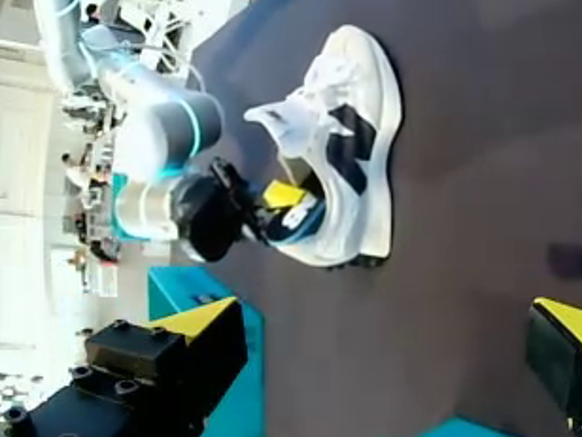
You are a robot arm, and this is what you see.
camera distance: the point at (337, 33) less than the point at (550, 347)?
Nope.
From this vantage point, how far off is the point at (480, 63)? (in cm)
33.7
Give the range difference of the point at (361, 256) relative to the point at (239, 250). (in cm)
-31.7
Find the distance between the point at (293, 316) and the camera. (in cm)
62.0
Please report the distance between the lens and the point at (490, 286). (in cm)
33.3
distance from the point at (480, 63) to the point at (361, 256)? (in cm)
26.2
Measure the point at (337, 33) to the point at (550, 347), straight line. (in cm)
44.2
